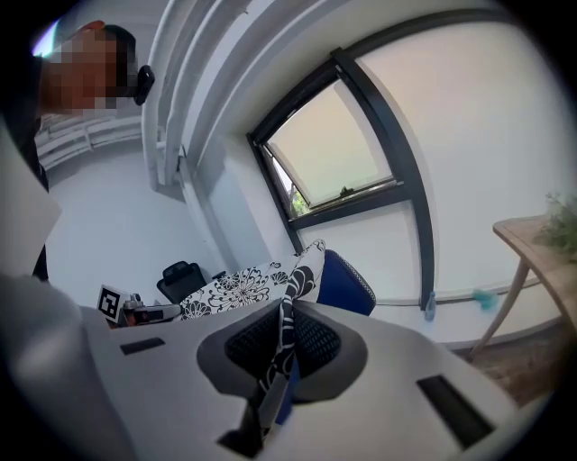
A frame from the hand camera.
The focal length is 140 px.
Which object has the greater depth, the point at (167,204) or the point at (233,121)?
the point at (167,204)

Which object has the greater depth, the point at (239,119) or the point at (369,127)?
the point at (239,119)

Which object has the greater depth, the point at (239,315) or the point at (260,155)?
the point at (260,155)

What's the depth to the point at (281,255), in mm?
1075 mm

